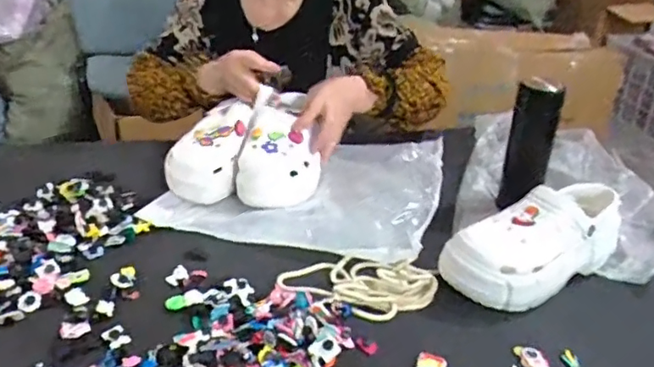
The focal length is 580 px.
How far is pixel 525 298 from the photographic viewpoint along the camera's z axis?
657 mm

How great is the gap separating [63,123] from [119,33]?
44.1 cm

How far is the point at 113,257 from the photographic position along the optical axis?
73.3 centimetres

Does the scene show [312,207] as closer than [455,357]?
No

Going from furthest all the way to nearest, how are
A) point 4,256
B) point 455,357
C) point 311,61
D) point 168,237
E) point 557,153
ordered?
1. point 311,61
2. point 557,153
3. point 168,237
4. point 4,256
5. point 455,357

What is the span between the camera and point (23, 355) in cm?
59.3

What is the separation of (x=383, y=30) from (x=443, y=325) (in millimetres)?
625

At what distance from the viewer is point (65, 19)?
2.512 metres

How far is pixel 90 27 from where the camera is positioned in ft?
7.968

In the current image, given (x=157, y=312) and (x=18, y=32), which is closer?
(x=157, y=312)

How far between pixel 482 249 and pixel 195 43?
72.3 centimetres

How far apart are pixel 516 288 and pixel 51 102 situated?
214.9 cm

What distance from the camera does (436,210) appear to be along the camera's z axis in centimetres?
80.3

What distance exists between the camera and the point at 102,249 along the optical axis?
0.743m

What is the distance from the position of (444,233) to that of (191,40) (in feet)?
2.106

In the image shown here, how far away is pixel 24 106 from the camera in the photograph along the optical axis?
2.289 metres

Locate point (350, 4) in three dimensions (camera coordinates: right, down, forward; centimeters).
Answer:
(4.4, -33.8, 108.5)

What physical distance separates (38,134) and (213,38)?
1474 millimetres

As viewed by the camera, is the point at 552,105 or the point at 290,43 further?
the point at 290,43

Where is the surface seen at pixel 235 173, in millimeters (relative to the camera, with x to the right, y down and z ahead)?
(-133, -14, 842)

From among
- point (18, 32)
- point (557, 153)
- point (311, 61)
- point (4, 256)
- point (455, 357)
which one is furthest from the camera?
point (18, 32)

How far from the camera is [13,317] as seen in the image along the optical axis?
0.634 metres

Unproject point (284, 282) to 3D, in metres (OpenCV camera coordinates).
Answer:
(-0.052, 0.120, 0.695)
